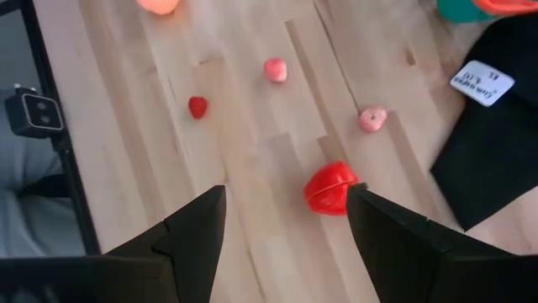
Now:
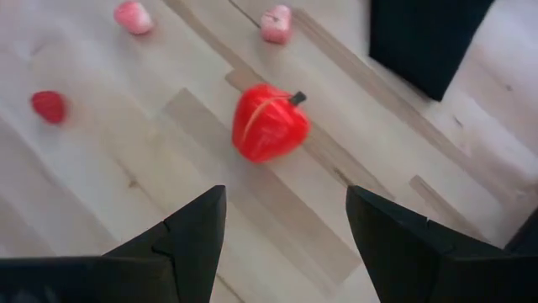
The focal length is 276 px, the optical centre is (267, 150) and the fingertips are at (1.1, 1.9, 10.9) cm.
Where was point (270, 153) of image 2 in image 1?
[325, 211]
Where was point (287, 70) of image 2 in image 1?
[364, 153]
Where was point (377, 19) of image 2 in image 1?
[449, 148]
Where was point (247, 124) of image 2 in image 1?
[321, 190]
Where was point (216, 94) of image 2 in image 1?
[306, 146]
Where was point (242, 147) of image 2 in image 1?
[310, 199]
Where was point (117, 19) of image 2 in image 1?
[265, 67]
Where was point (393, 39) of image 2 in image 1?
[453, 170]
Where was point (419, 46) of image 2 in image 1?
[471, 184]
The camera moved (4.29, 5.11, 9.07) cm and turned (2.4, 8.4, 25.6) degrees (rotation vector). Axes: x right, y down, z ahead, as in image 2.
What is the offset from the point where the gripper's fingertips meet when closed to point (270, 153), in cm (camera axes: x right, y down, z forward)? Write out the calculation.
Match in image 1: (325, 211)
Lens distortion: small
Without the rotation = (325, 211) rotated by (-2.4, -8.4, -25.6) degrees = (308, 199)
Disparity in y = 199 − 153 = 46 px
Pixels from centre = 199 − 150 = 49 px
Depth = (focal length × move down − pixels from centre × move ahead) ÷ disparity = (276 × 5.11 − 49 × 9.07) ÷ 46 = (1410.36 − 444.43) ÷ 46 = 965.93 ÷ 46 = 21.0 cm
Right of the camera = (x − centre x) × depth ÷ focal length = (270 − 267) × 21.0 ÷ 276 = 0.2 cm
Down from the camera = (y − centre y) × depth ÷ focal length = (153 − 150) × 21.0 ÷ 276 = 0.2 cm
Offset = (right, down, depth) − fingertips = (0.2, 0.2, 21.0) − (1.1, 1.9, 10.9) = (-0.9, -1.7, 10.1) cm
If I closed now, would that point be between the fingertips? no
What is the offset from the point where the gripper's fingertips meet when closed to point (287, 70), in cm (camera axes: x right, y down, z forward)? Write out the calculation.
Match in image 1: (364, 153)
Lens distortion: small
Without the rotation = (364, 153) rotated by (-2.4, -8.4, -25.6) degrees = (316, 132)
Disparity in y = 132 − 70 = 62 px
Pixels from centre = 132 − 150 = -18 px
Depth = (focal length × move down − pixels from centre × move ahead) ÷ disparity = (276 × 5.11 − (-18) × 9.07) ÷ 62 = (1410.36 − (-163.26)) ÷ 62 = 1573.62 ÷ 62 = 25.4 cm
Right of the camera = (x − centre x) × depth ÷ focal length = (287 − 267) × 25.4 ÷ 276 = 1.8 cm
Down from the camera = (y − centre y) × depth ÷ focal length = (70 − 150) × 25.4 ÷ 276 = -7.4 cm
Offset = (right, down, depth) − fingertips = (1.8, -7.4, 25.4) − (1.1, 1.9, 10.9) = (0.7, -9.3, 14.5) cm
If I closed now, would that point be between the fingertips? no
